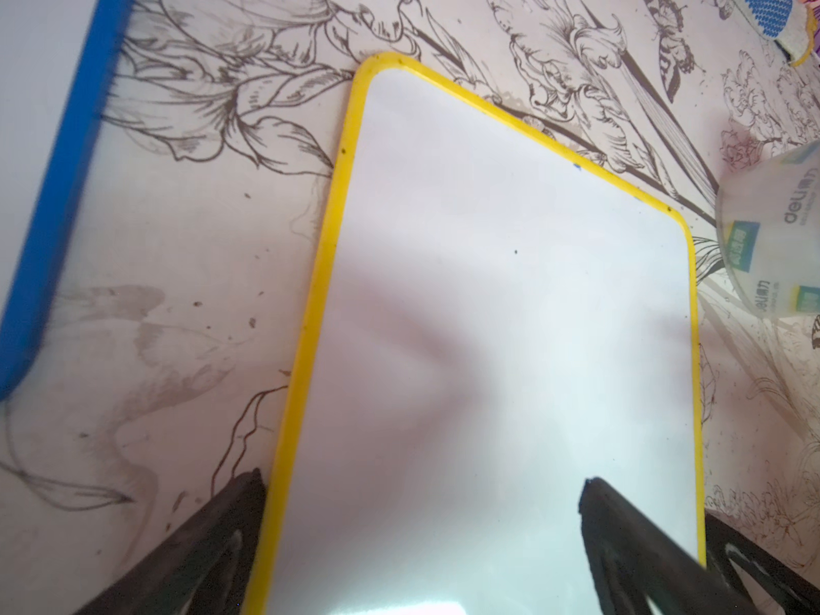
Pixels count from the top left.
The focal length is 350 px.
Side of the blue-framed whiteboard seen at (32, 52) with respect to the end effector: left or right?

left

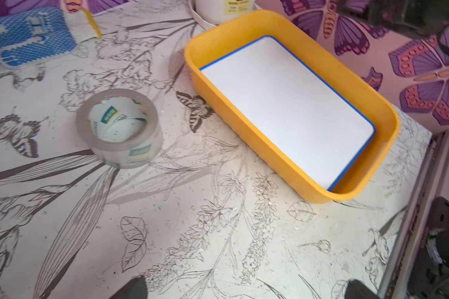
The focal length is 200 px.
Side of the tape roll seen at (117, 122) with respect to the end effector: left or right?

left

